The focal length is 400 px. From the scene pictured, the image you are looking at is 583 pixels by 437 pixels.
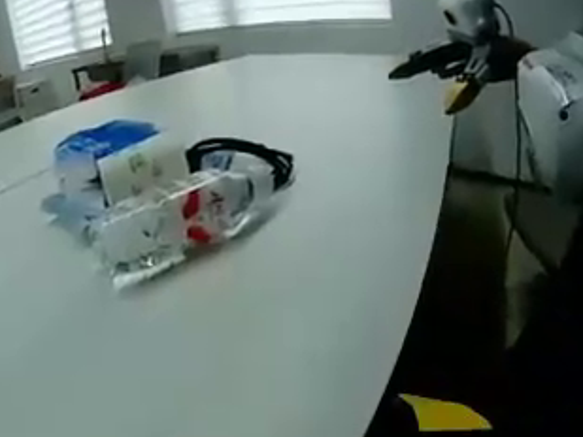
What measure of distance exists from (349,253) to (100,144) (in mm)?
339

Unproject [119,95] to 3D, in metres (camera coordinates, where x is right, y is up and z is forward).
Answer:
(-0.546, 0.413, 1.184)

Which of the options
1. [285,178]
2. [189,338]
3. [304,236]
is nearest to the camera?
[189,338]

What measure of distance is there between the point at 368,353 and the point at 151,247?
17.9 cm

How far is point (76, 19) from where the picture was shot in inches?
125.08

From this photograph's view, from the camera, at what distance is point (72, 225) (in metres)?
0.365

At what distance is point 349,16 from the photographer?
2.240m

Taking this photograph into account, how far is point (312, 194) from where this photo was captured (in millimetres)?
429

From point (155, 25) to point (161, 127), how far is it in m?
2.598

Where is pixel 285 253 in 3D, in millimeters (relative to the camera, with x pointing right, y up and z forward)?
(-4, -29, 332)

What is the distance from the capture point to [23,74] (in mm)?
3828

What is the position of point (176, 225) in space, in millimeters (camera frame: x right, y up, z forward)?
(-90, -5, 305)

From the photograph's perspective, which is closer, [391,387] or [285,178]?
[391,387]

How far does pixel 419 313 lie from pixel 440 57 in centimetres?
41.8

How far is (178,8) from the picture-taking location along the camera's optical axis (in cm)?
268.7

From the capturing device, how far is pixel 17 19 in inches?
137.92

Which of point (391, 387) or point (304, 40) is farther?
point (304, 40)

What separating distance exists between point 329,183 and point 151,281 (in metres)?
0.235

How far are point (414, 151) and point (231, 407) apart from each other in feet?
1.459

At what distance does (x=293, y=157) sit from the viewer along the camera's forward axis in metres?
0.536

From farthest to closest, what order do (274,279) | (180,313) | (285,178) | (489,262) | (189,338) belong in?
(489,262) → (285,178) → (274,279) → (180,313) → (189,338)

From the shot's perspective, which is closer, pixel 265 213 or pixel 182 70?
pixel 265 213

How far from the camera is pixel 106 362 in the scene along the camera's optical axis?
0.220 m
